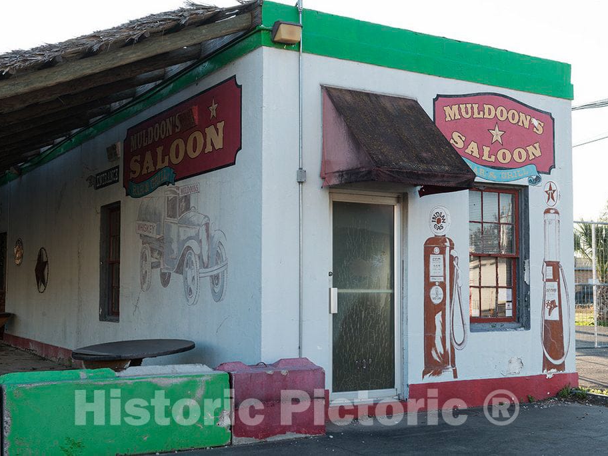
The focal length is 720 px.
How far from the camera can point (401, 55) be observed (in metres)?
8.32

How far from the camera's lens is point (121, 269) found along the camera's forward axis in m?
10.5

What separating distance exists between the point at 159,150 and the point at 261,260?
126 inches

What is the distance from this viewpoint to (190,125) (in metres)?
8.83

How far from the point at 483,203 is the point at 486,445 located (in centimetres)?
334

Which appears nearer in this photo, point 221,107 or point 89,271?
point 221,107

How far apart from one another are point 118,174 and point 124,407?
5617 mm

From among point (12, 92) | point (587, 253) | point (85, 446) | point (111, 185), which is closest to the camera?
point (85, 446)

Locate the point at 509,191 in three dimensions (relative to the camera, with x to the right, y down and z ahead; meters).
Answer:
(2.64, -0.47, 9.26)

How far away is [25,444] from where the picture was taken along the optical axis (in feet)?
18.2

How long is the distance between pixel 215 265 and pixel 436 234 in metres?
2.59

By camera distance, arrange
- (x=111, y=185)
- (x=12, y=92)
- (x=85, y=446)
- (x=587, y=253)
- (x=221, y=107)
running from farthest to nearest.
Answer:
1. (x=587, y=253)
2. (x=111, y=185)
3. (x=221, y=107)
4. (x=12, y=92)
5. (x=85, y=446)

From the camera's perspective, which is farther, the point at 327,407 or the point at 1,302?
the point at 1,302

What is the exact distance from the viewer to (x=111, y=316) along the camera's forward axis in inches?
436

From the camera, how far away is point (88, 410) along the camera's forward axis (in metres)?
5.80

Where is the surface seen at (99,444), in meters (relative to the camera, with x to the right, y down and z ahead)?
(-1.67, 1.76, 5.84)

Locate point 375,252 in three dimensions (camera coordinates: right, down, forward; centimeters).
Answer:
(80, 28, 814)

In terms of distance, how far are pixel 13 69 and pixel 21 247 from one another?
31.9 ft

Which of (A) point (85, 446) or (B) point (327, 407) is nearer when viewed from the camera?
(A) point (85, 446)

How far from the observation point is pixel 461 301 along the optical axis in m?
8.52

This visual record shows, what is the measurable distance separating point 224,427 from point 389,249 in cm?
293

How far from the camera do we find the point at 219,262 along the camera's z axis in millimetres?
7970

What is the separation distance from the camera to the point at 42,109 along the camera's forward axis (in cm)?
896
